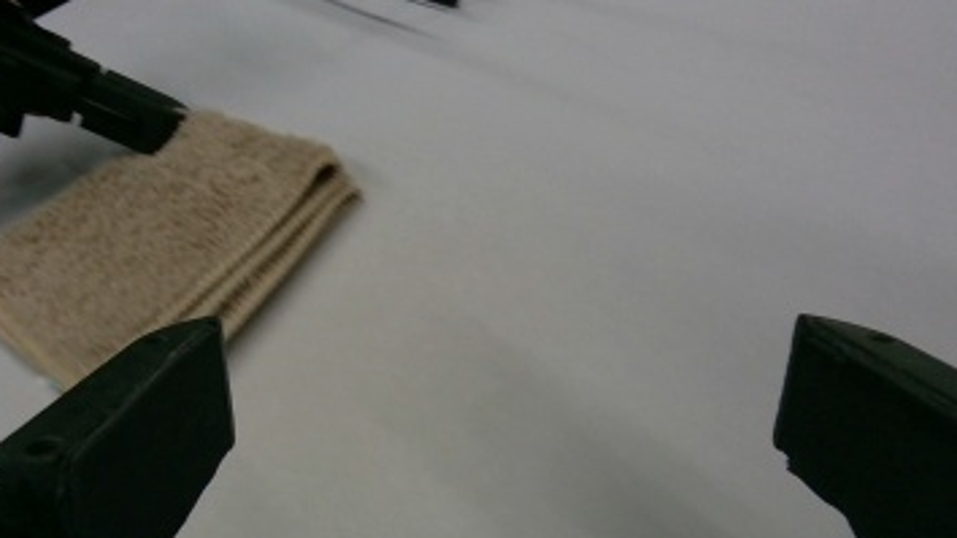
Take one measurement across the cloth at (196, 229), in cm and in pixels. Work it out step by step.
Actual size ≈ 13.1 cm
Opposite edges: (18, 350), (320, 146)
Size in the image = sqrt((320 - 18)^2 + (350 - 146)^2) = 364 px
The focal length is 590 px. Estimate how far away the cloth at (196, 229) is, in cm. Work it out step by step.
Distance = focal length * actual size / size in the image = 590 * 13.1 / 364 = 21.2 cm
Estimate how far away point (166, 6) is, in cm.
39.6
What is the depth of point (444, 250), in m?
0.208
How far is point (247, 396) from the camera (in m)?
0.188
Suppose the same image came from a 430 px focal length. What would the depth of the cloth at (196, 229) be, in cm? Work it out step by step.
Distance = focal length * actual size / size in the image = 430 * 13.1 / 364 = 15.5 cm
